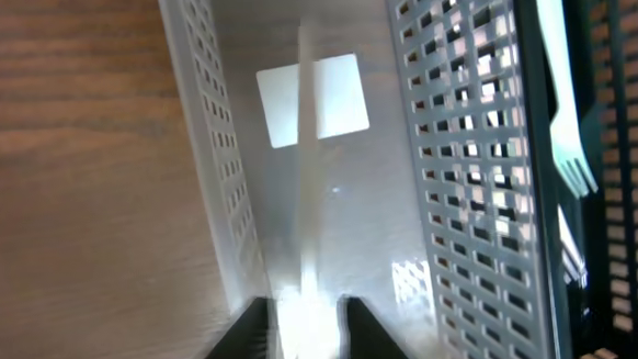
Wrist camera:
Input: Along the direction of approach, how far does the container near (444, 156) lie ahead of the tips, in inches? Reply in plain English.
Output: Measured along the approach axis, the fingertips are short of the container near (444, 156) by 4.3 inches.
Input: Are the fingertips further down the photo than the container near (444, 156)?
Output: Yes.
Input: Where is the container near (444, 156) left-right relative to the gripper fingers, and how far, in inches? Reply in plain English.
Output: In the left-right direction, the container near (444, 156) is displaced from the claw by 3.0 inches right.
